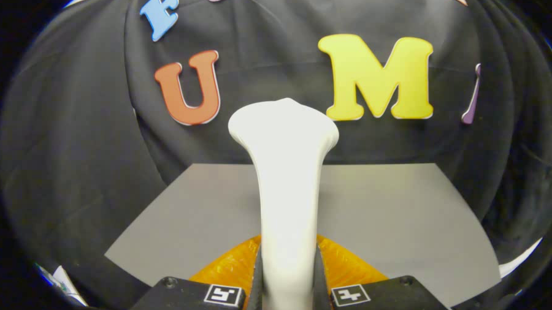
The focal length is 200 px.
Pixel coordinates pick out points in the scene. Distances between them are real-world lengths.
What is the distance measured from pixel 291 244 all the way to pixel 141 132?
78.7 centimetres

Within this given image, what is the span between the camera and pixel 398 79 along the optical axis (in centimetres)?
48.3

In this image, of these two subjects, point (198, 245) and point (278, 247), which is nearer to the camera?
point (278, 247)

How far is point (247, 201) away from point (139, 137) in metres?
0.619

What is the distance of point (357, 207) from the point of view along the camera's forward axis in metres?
0.254

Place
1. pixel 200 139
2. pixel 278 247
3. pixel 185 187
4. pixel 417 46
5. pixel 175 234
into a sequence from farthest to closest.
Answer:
pixel 200 139
pixel 417 46
pixel 185 187
pixel 175 234
pixel 278 247

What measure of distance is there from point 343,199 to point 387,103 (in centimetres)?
44.2

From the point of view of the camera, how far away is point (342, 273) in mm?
82

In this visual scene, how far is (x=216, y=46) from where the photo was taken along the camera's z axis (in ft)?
1.659

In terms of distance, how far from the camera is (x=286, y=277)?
0.095 meters

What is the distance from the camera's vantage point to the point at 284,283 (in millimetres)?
93

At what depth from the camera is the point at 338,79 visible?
1.708 feet

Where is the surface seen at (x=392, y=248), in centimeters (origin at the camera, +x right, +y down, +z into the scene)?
(13.3, 12.6, 17.6)

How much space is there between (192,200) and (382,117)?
23.19 inches

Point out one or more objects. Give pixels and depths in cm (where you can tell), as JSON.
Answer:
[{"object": "orange garment", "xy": [348, 268], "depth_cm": 8.6}, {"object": "black cloth wall", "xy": [78, 136]}, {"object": "grey table", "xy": [403, 210], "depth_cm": 22.7}, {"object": "white garment steamer", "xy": [287, 179]}]

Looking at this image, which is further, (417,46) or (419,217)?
(417,46)

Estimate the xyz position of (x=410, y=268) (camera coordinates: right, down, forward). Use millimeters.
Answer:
(142, 143, 141)

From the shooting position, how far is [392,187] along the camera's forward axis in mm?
275
